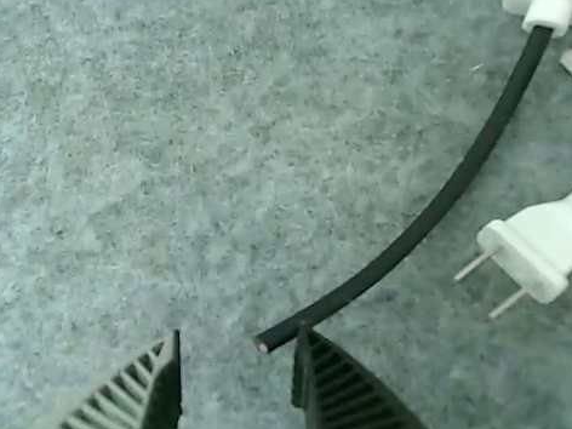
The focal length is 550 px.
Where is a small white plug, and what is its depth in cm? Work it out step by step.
Location: (543, 241)
Opposite edges: (534, 206), (567, 279)
Apparent size = √((567 - 534)² + (279 - 206)²) = 80 px
Real size ≈ 2.0 cm
Depth = focal length × real size / apparent size = 550 × 2.0 / 80 = 13.8 cm
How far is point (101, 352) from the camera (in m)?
0.164
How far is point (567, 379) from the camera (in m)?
0.141
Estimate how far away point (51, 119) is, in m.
0.190
